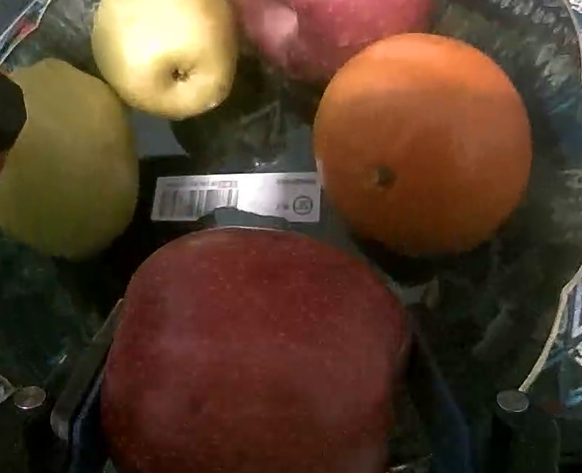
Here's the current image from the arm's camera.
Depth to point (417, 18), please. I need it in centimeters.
13.5

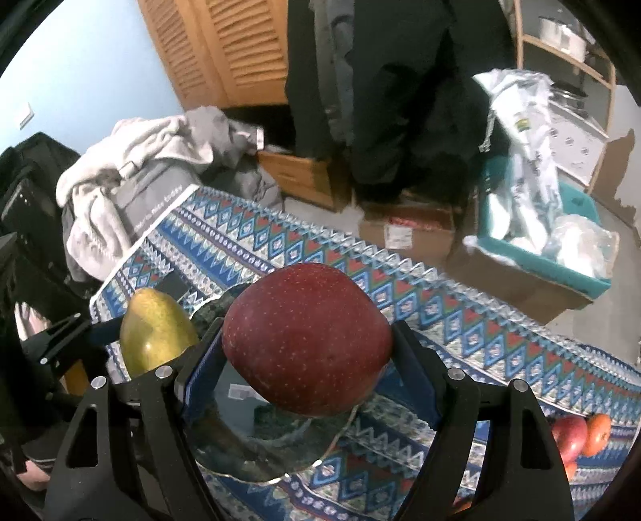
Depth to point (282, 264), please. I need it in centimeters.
37.6

